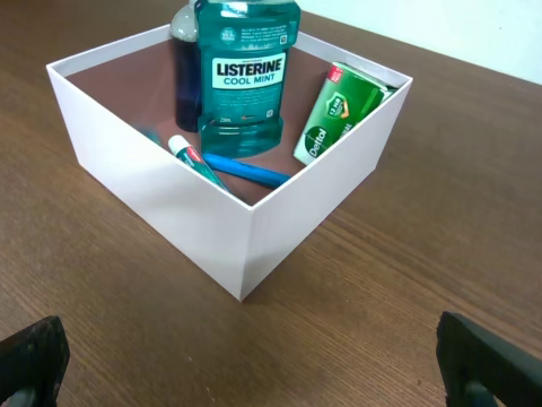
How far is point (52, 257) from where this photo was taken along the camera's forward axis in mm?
247

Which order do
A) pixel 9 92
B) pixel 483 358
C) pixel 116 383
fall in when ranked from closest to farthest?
pixel 483 358
pixel 116 383
pixel 9 92

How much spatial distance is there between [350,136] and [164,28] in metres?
0.195

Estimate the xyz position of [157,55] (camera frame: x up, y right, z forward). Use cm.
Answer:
(13.0, -10.0, 31.5)

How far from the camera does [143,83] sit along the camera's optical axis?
0.320 metres

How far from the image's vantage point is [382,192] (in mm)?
335

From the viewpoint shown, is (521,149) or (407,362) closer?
(407,362)

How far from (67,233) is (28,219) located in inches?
1.38

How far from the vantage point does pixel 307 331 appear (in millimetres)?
236

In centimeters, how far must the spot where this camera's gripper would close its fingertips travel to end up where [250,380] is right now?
13.5

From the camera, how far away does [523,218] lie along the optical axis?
0.334m

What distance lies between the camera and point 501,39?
1.682ft

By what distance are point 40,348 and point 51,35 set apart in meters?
0.531

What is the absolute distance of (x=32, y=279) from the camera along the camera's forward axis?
23.4 cm

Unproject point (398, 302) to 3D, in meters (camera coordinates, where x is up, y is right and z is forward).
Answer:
(-0.068, 0.087, 0.260)

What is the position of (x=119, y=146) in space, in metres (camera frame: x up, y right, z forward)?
(0.037, -0.100, 0.233)

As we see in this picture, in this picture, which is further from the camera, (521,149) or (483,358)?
(521,149)

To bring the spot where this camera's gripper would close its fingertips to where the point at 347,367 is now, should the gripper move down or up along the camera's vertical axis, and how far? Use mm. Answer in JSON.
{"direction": "down", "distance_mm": 64}

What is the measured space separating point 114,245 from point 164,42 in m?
0.181

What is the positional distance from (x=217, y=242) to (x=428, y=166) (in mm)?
247

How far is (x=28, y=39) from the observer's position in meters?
0.460

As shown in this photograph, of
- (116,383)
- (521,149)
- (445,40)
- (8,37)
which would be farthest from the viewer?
(445,40)

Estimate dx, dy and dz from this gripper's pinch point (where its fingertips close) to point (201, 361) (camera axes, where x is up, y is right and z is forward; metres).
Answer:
(-0.059, -0.034, 0.120)

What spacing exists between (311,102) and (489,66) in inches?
13.38

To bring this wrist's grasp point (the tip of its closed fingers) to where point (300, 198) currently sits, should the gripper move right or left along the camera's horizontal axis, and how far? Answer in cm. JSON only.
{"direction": "right", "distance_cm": 2.5}

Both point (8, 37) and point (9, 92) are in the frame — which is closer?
point (9, 92)

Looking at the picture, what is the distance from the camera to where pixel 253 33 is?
0.256 metres
